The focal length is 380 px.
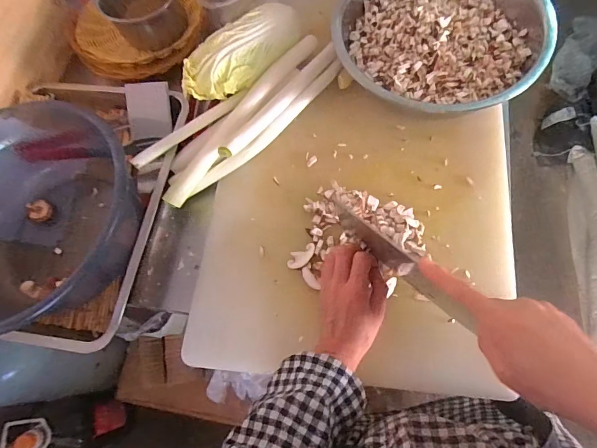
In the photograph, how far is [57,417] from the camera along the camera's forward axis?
1.060m

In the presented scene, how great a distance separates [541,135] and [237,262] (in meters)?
1.415

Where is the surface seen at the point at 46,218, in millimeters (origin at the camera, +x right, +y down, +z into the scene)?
(-371, -9, 595)

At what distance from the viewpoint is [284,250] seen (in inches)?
20.57

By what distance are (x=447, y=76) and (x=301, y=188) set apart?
25.7cm

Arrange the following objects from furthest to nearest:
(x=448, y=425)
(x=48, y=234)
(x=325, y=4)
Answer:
(x=325, y=4) > (x=48, y=234) > (x=448, y=425)

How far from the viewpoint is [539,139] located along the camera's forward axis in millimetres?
1414

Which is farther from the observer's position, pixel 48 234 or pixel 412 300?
pixel 48 234

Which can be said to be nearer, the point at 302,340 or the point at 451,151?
the point at 302,340

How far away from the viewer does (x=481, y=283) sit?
470 millimetres

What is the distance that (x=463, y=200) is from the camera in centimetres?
51.1

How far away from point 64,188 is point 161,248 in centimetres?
17.5

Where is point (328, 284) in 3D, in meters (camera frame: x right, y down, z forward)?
(0.037, 0.072, 0.453)

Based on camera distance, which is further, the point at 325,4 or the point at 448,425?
the point at 325,4

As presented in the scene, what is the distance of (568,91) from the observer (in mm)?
1438

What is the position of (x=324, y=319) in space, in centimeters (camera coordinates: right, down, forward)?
(3.2, 11.2, 44.2)

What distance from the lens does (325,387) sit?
0.374 metres

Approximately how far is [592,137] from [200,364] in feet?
4.577

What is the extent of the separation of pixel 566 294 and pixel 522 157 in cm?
55.2

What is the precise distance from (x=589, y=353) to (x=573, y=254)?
4.066ft

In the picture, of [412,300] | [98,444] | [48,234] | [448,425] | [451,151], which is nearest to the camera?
[448,425]

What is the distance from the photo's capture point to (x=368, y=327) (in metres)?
0.429

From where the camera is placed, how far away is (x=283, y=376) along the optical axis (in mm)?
416
